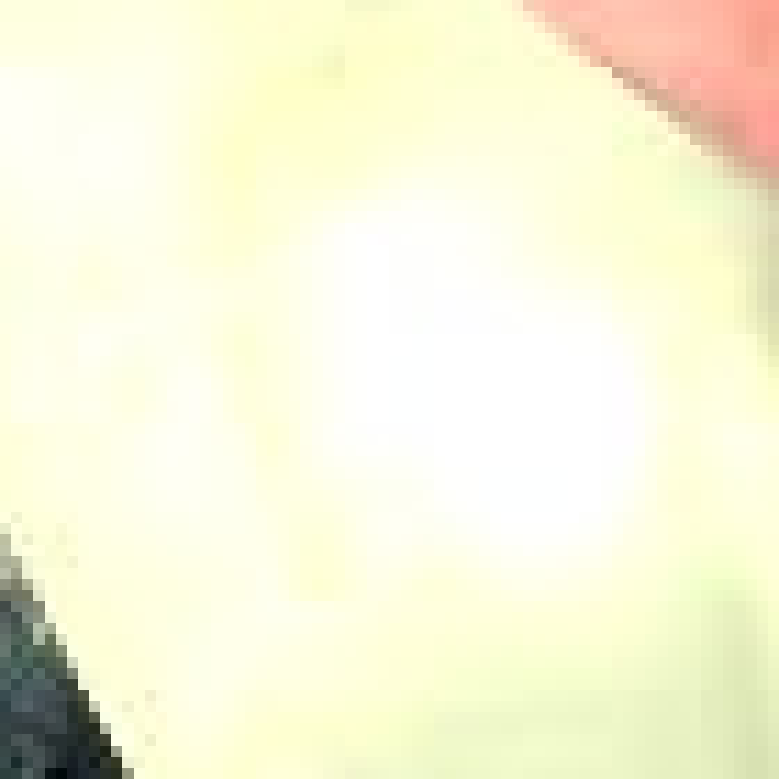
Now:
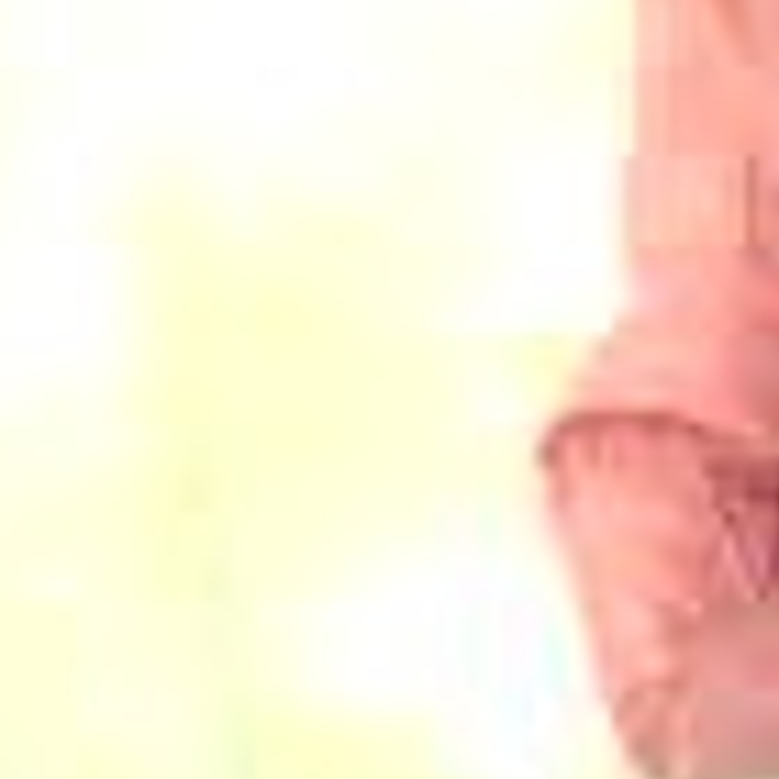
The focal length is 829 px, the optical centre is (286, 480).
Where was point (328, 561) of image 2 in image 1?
out of view
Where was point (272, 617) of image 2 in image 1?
[198, 49]
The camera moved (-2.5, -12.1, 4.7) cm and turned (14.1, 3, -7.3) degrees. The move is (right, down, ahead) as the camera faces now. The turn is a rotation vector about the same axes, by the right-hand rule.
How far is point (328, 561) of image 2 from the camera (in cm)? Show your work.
In image 1: out of view, so can't triangulate
Depth ≈ 22.9 cm
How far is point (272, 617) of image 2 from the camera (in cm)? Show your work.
In image 1: (198, 49)
Lens distortion: too large to triangulate
Depth ≈ 23.8 cm
